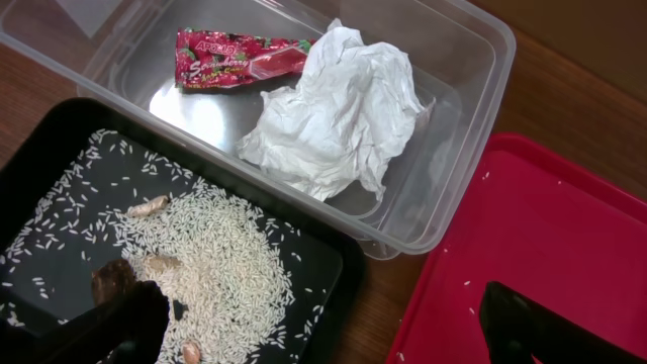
Operator: Which of the white tissue at pixel (334, 129) or the red wrapper at pixel (223, 60) survives longer if the picture is cropped upward from its bottom?
Robot: The red wrapper.
Operator: In a left-right mirrored copy of the photo, which side of the red wrapper at pixel (223, 60) is the white tissue at pixel (334, 129) on, right or left?
Robot: Left.
Operator: Which direction, left or right, would you tug the red wrapper at pixel (223, 60) to get it nearer the middle of the image?
Robot: Right.
